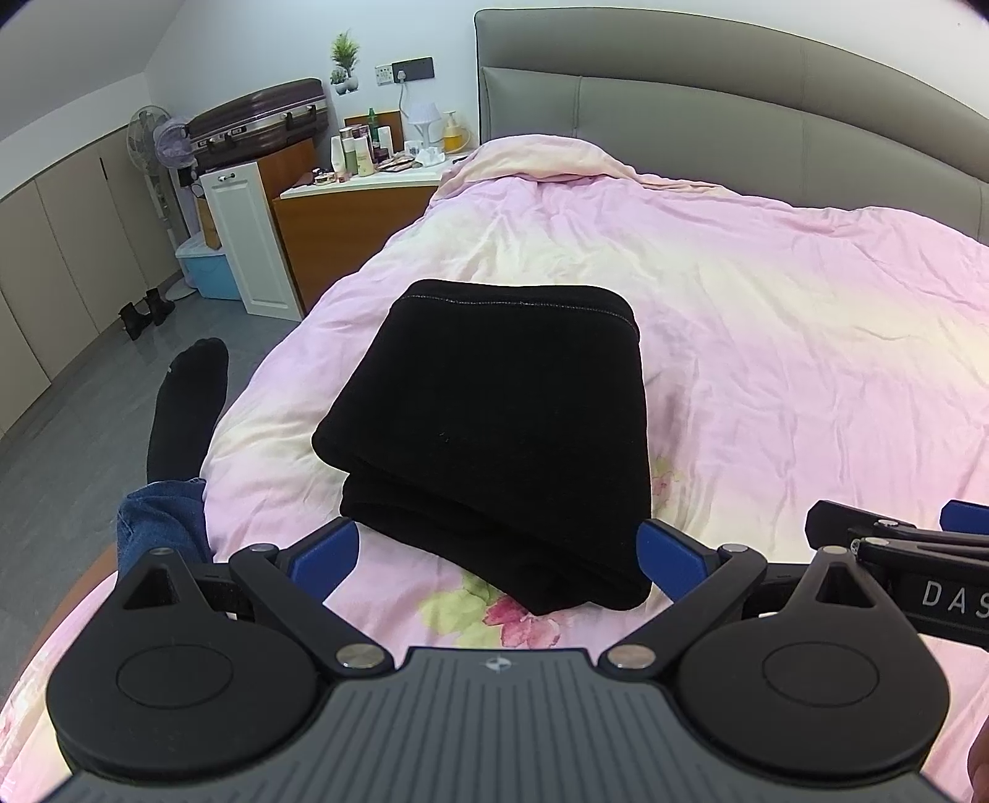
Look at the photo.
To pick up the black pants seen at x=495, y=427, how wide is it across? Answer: approx. 25.4 cm
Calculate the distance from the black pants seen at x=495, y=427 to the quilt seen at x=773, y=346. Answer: approx. 40.2 cm
